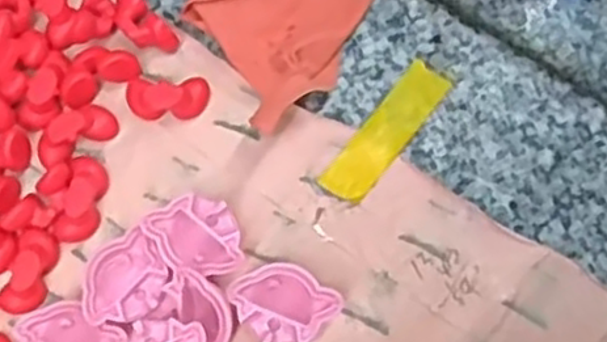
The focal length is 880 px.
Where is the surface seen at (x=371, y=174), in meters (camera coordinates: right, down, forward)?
(0.025, 0.001, 0.330)

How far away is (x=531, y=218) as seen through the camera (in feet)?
1.081

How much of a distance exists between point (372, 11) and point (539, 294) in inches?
4.86

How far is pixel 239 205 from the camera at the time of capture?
1.076 ft

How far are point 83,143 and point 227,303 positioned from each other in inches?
3.38

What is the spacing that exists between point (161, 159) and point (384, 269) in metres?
0.092

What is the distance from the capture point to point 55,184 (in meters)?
0.317

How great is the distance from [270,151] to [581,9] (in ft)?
0.450

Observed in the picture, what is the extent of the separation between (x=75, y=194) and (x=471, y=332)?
15.0cm

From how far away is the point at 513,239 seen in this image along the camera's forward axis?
1.067ft

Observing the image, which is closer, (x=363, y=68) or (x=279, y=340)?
(x=279, y=340)

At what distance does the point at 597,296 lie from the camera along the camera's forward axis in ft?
1.063

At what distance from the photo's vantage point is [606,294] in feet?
1.063

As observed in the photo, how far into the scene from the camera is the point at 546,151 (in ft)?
1.094

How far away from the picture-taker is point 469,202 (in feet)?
1.078

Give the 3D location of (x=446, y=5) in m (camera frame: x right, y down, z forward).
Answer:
(0.058, -0.067, 0.353)

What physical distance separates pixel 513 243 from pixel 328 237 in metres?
0.067

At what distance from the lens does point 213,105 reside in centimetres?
33.5

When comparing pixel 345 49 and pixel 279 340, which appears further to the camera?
pixel 345 49

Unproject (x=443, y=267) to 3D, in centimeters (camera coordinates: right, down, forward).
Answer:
(5.1, 3.5, 32.3)
